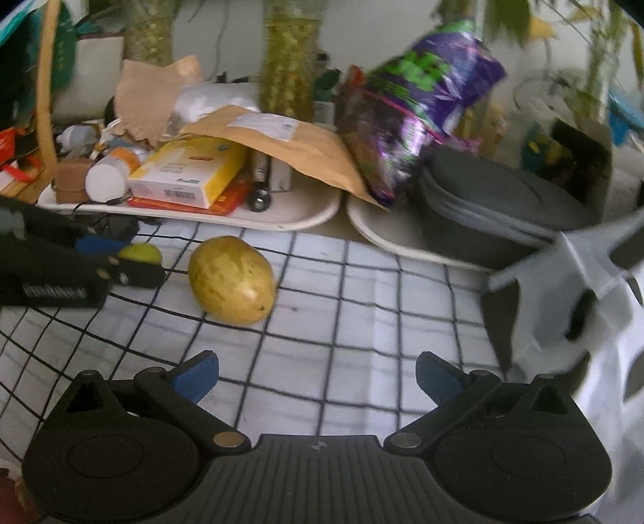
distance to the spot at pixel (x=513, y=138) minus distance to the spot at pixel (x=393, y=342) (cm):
13
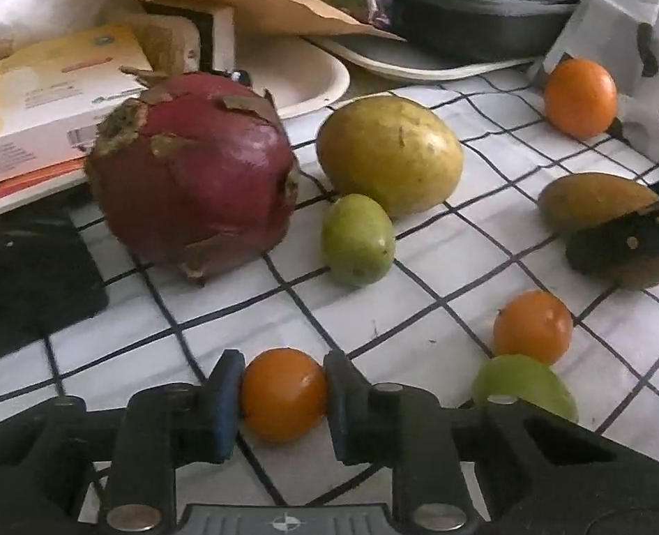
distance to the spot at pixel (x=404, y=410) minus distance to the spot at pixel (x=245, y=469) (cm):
-5
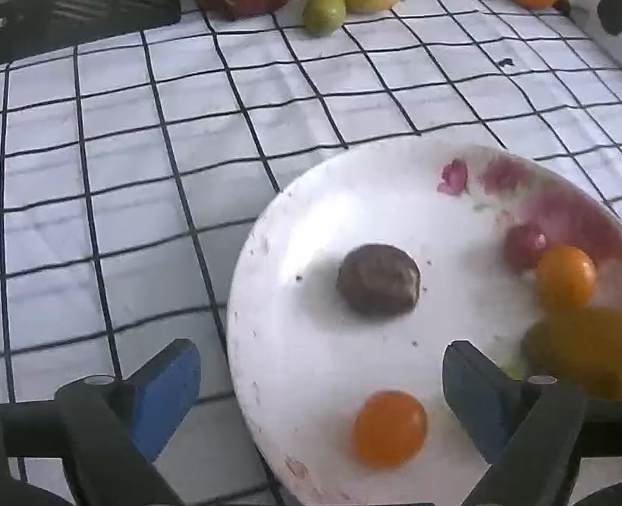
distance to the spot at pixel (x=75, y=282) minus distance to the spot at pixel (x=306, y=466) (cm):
5
